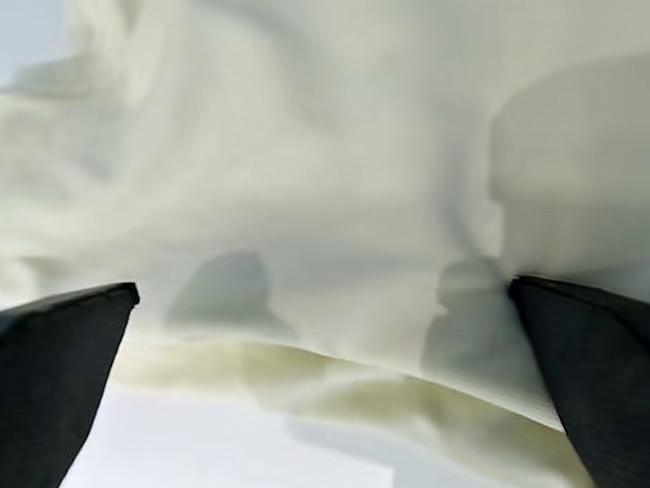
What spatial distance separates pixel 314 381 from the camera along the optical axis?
0.103 m

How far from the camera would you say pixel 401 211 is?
3.91 inches

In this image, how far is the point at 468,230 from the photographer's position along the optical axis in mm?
93

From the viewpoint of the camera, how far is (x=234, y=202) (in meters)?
0.122

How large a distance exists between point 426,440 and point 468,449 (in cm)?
1.0

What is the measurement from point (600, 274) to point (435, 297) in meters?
0.037

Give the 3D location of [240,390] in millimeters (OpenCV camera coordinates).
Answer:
(-25, 43, 114)

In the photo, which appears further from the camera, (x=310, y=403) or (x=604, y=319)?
(x=310, y=403)

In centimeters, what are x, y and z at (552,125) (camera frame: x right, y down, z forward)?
(5.2, -2.7, 8.8)

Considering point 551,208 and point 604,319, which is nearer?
point 604,319

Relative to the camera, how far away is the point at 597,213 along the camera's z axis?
8.4 cm

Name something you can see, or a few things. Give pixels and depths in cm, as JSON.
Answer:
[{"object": "rumpled hem", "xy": [368, 390], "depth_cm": 9.6}]

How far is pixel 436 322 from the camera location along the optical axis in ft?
0.299

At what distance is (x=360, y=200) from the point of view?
4.11 inches

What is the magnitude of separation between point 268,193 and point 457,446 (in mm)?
83

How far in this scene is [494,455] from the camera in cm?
7.9

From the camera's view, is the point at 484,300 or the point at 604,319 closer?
the point at 604,319
